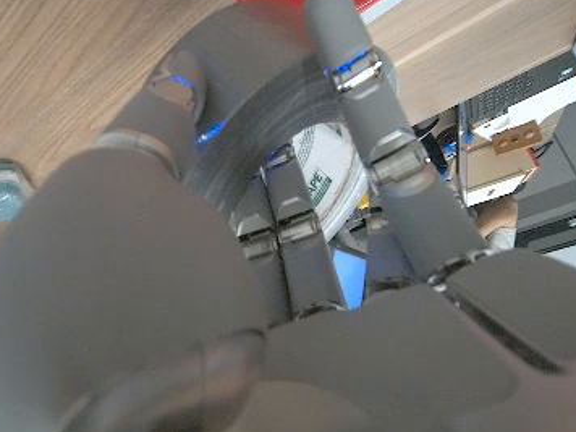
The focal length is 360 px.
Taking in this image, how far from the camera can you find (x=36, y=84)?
322 mm

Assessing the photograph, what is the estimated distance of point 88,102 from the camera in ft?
1.191

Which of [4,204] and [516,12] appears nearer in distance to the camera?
[4,204]

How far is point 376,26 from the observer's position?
40.3 cm

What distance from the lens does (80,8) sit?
0.275m

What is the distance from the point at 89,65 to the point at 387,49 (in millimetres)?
327

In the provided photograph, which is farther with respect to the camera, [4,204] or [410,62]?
[410,62]

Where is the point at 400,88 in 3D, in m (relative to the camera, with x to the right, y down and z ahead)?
(0.147, -0.160, 0.518)

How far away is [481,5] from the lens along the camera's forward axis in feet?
1.397

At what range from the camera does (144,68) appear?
0.349 metres

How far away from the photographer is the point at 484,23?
454mm

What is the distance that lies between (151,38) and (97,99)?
3.77 inches

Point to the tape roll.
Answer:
[258,122]

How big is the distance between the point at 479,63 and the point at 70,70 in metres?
0.505

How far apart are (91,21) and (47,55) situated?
5.5cm

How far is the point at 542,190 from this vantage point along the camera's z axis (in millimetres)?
1891

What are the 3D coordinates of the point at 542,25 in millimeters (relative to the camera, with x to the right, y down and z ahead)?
(303, -213, 491)
